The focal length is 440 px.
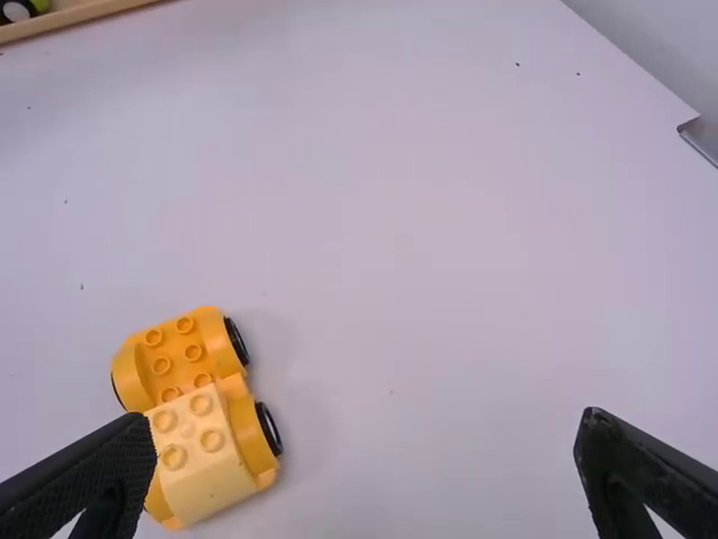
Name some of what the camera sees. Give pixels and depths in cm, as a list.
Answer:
- pale yellow block [204,449]: 17.5 cm

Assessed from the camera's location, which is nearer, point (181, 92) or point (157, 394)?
point (157, 394)

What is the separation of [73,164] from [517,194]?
0.989ft

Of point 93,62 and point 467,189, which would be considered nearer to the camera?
point 467,189

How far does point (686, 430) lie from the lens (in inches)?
8.73

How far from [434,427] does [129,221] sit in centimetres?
22.2

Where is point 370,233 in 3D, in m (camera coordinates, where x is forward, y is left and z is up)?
(0.275, -0.006, 0.026)

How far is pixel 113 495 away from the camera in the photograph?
0.082 m

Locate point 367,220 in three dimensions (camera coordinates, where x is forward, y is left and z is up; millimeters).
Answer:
(279, -4, 34)

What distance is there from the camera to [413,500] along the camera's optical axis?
0.677ft

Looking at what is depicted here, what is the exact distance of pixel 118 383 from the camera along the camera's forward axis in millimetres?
195

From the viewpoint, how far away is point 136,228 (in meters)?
0.275

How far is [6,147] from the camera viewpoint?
0.305 m

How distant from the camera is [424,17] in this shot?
37.7cm

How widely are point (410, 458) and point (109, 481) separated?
0.161m

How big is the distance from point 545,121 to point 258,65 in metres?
0.225

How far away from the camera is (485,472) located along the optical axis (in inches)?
8.36

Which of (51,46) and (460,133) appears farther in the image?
(51,46)
